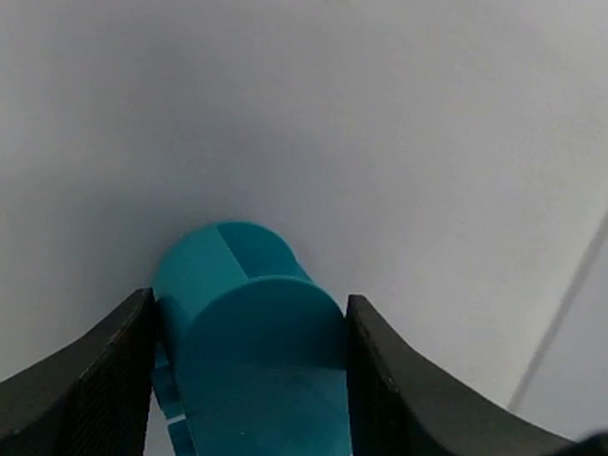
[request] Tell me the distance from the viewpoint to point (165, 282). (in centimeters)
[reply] ~14.4 centimeters
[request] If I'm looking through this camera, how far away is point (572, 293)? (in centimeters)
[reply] ~23.5 centimeters
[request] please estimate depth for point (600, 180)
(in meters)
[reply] ~0.221 meters
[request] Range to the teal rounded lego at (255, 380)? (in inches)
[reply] ~5.1 inches
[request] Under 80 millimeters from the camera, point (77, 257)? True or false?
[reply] False
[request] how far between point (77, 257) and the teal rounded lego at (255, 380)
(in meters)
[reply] ~0.049 meters
